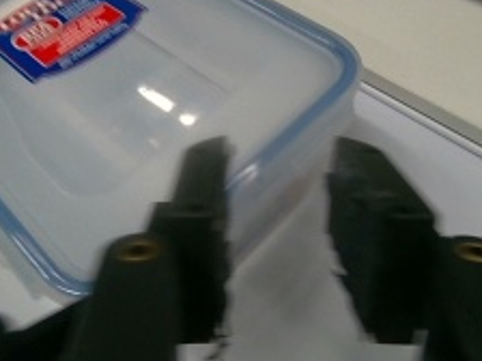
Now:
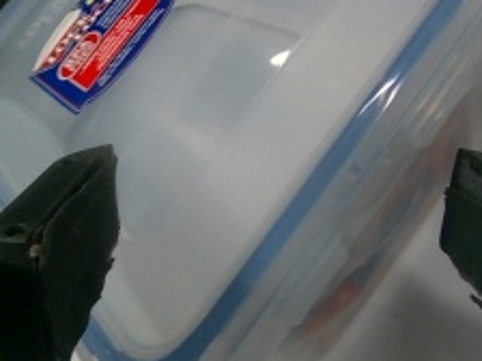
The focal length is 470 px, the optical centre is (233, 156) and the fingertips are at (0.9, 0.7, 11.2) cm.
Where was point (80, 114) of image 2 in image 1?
[37, 85]
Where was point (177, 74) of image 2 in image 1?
[134, 81]
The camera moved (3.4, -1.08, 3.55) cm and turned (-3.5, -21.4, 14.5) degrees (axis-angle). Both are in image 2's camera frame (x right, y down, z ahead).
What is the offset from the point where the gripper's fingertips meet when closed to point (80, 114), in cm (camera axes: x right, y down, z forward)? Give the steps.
In image 1: (37, 85)
Lens distortion: small
Corrected for the turn = (37, 85) rotated by (3.5, 21.4, -14.5) degrees = (207, 89)
Shift in x = 207 − 80 = 127 px
Pixels from centre = 207 − 233 = -26 px
Depth = (focal length × move right − pixels from centre × move ahead) / shift = (470 × 3.4 − (-26) × 3.55) / 127 = (1598 − (-92.3)) / 127 = 1690.3 / 127 = 13.3 cm
Right of the camera = (x − centre x) × depth / focal length = (80 − 233) × 13.3 / 470 = -4.3 cm
Down from the camera = (y − centre y) × depth / focal length = (114 − 156) × 13.3 / 470 = -1.2 cm
Offset = (right, down, depth) − fingertips = (-4.3, -1.2, 13.3) − (0.9, 0.7, 11.2) = (-5.2, -1.9, 2.1) cm
Between the fingers? no
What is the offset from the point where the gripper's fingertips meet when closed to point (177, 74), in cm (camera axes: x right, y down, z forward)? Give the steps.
In image 1: (134, 81)
Lens distortion: small
Corrected for the turn = (134, 81) rotated by (3.5, 21.4, -14.5) degrees = (290, 58)
Shift in x = 290 − 177 = 113 px
Pixels from centre = 290 − 233 = 57 px
Depth = (focal length × move right − pixels from centre × move ahead) / shift = (470 × 3.4 − 57 × 3.55) / 113 = (1598 − 202.35) / 113 = 1395.65 / 113 = 12.4 cm
Right of the camera = (x − centre x) × depth / focal length = (177 − 233) × 12.4 / 470 = -1.5 cm
Down from the camera = (y − centre y) × depth / focal length = (74 − 156) × 12.4 / 470 = -2.2 cm
Offset = (right, down, depth) − fingertips = (-1.5, -2.2, 12.4) − (0.9, 0.7, 11.2) = (-2.4, -2.9, 1.2) cm
Between the fingers? no
